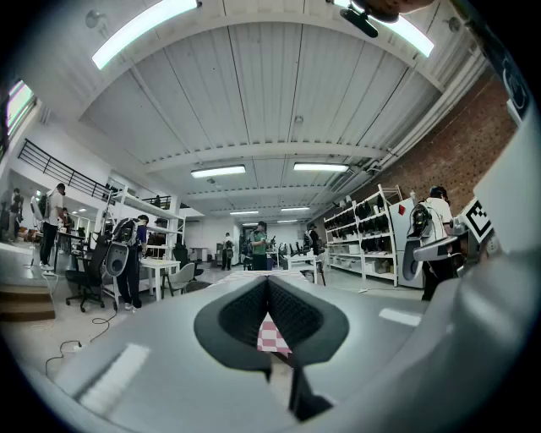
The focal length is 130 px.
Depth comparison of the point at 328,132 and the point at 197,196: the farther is the point at 197,196.
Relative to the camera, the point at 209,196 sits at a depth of 4.2 m.
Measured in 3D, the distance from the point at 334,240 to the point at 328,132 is 3.6 m.
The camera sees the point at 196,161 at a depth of 2.3 m.
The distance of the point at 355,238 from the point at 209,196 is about 4.8 m.
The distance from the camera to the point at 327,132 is 2.0 m.
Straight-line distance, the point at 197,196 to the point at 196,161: 2.2 m.
